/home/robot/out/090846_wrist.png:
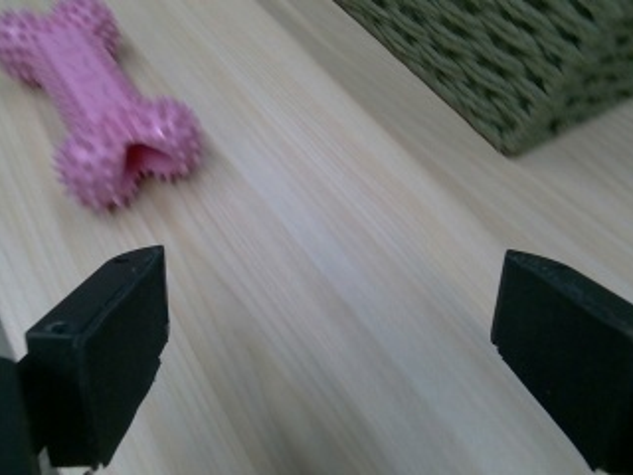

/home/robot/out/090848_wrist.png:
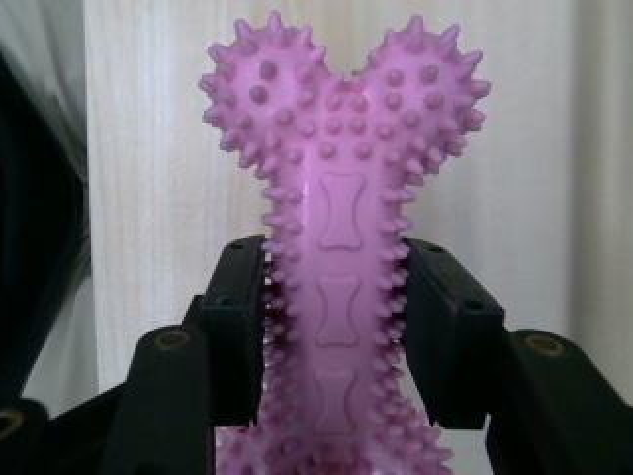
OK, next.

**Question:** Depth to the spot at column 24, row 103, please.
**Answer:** about 240 millimeters

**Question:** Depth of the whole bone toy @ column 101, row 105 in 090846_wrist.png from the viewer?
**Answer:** about 165 millimeters

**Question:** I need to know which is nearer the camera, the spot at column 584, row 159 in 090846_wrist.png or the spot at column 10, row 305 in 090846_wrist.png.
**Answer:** the spot at column 10, row 305 in 090846_wrist.png

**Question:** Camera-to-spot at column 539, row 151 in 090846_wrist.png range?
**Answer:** about 215 millimeters

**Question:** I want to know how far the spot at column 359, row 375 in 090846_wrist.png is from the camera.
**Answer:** about 149 millimeters

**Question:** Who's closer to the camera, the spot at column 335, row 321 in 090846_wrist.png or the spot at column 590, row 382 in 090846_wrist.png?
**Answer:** the spot at column 590, row 382 in 090846_wrist.png

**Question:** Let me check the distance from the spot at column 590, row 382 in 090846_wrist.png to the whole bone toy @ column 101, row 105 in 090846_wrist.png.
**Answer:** about 177 millimeters

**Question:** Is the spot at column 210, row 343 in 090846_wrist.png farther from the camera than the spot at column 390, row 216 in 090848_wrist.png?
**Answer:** yes

